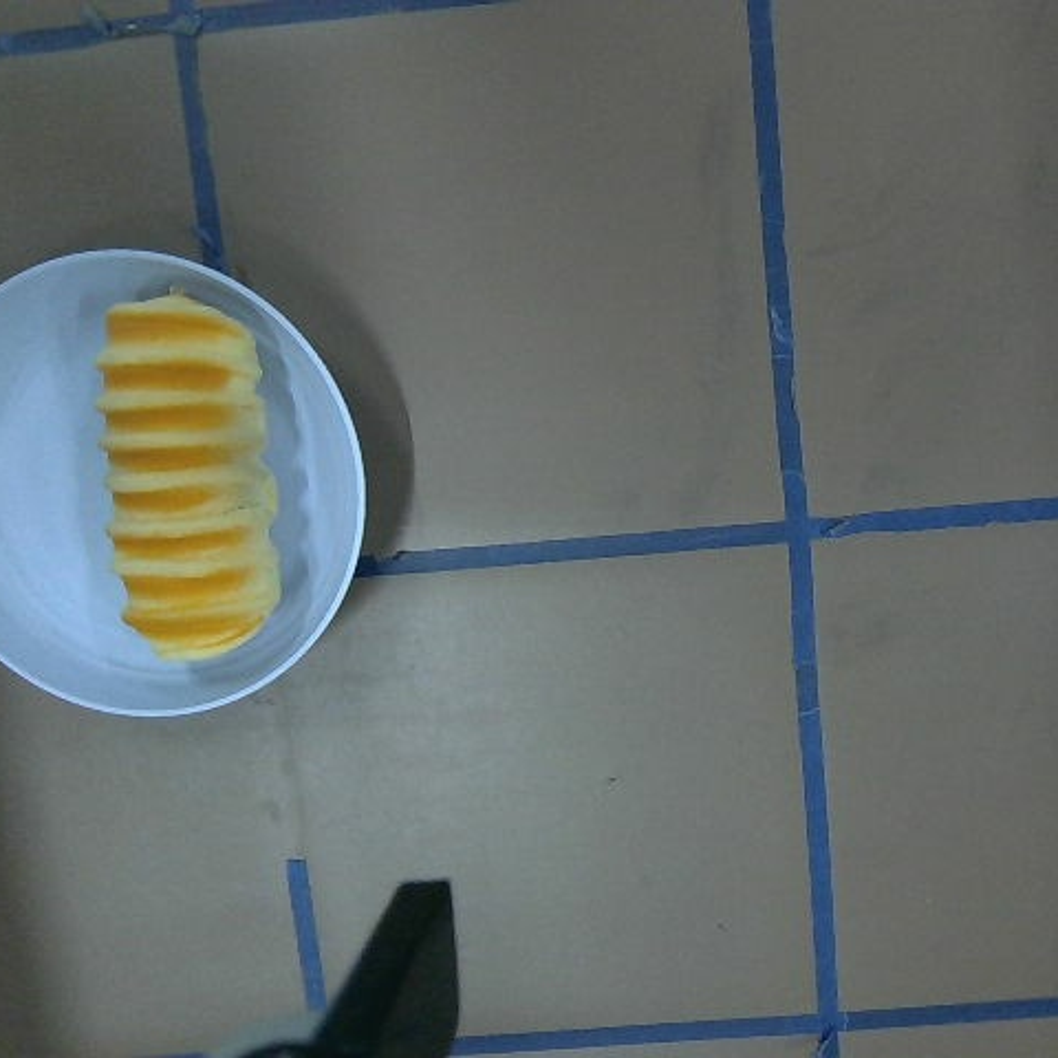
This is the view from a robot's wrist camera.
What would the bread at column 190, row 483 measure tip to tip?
about 0.15 m
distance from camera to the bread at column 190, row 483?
about 0.41 m
